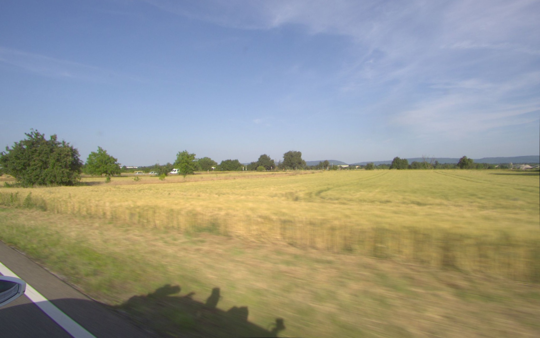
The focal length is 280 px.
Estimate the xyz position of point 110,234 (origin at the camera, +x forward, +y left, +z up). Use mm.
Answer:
(7300, 4214, -1528)

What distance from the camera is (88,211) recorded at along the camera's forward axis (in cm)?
1097

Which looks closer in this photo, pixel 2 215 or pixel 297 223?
pixel 297 223

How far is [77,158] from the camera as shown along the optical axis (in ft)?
101

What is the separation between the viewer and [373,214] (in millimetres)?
7683

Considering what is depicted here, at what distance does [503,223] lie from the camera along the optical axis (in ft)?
21.7

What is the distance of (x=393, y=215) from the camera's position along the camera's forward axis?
8403 mm

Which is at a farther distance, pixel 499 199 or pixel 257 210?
pixel 499 199

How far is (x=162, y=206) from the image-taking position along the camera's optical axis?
8914 millimetres

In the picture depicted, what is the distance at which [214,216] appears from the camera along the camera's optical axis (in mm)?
7542

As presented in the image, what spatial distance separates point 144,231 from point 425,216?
825cm

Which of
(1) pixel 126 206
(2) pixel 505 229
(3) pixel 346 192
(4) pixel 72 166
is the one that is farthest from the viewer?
(4) pixel 72 166

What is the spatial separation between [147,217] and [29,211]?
686 centimetres

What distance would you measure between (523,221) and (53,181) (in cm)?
3296

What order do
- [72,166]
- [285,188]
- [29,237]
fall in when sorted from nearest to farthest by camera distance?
1. [29,237]
2. [285,188]
3. [72,166]

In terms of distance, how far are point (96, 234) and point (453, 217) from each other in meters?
9.84

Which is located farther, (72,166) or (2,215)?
(72,166)

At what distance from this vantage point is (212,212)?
7949 mm

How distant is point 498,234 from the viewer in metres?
4.87

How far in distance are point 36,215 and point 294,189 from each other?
15344 mm

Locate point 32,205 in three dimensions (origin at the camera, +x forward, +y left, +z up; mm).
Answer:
(13534, 11639, -1455)

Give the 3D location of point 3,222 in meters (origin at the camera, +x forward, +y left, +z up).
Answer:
(8.88, 8.57, -1.49)

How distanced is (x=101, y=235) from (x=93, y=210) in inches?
179
